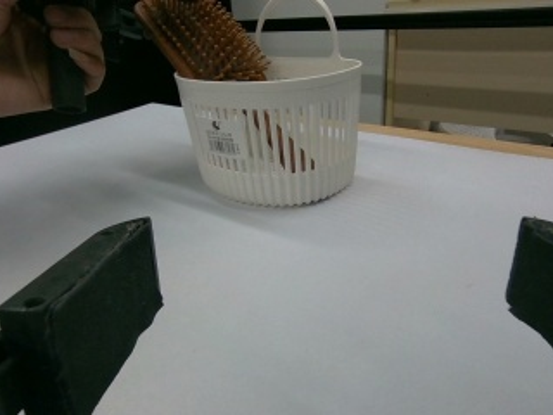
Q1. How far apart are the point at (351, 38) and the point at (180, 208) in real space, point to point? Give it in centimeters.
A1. approximately 133.7 cm

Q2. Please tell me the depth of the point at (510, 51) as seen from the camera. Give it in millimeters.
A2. approximately 1151 mm

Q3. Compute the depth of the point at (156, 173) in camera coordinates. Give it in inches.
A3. approximately 15.7 in

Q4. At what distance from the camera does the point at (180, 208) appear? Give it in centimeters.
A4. approximately 32.6 cm

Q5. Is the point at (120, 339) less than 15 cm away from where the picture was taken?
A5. yes

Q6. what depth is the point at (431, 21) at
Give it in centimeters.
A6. approximately 100.3 cm

